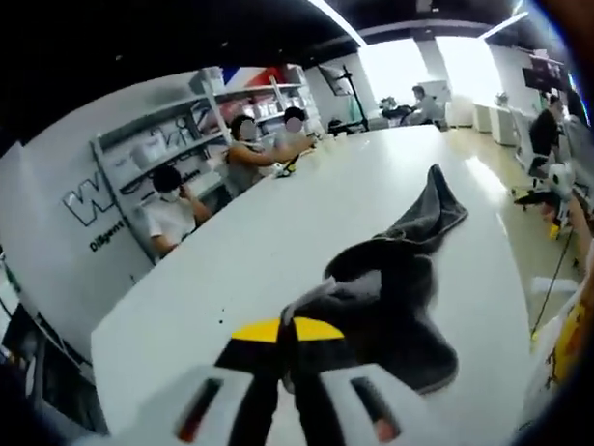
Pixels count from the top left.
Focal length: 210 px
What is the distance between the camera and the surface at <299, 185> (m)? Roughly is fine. Approx. 1.06 m
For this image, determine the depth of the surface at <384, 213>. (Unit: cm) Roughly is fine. Approx. 57 cm
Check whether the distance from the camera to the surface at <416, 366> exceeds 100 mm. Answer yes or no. Yes
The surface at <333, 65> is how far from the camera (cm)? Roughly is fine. Approx. 469 cm
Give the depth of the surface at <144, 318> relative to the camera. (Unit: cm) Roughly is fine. Approx. 50 cm
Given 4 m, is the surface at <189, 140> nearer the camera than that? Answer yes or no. Yes
